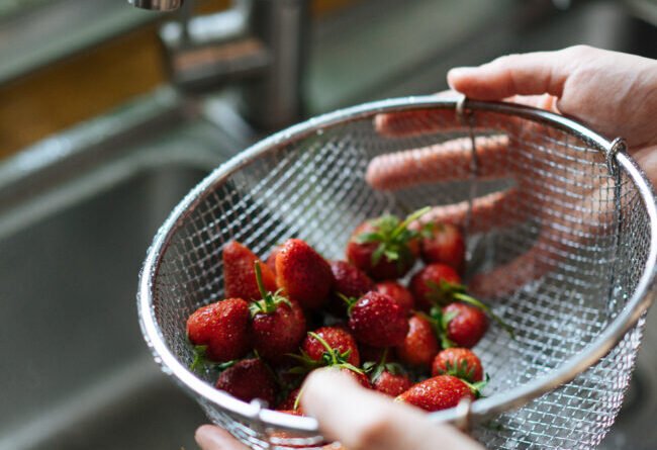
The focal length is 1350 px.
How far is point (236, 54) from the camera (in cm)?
66.6
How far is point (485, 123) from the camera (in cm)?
54.7
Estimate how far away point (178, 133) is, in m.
0.713
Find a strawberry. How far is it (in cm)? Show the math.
Position in the image: (447, 291)
Opposite edges: (413, 275), (512, 329)
Apparent span = sqrt((512 - 413)^2 + (329 - 275)^2) = 113 px
True span ≈ 4.6 cm
Depth = focal length * true span / apparent span = 1350 * 4.6 / 113 = 55.0 cm
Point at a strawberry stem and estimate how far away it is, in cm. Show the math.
Position in the image: (485, 309)
Opposite edges: (455, 292), (514, 332)
Apparent span = sqrt((514 - 455)^2 + (332 - 292)^2) = 71 px
True span ≈ 2.8 cm
Depth = focal length * true span / apparent span = 1350 * 2.8 / 71 = 53.2 cm
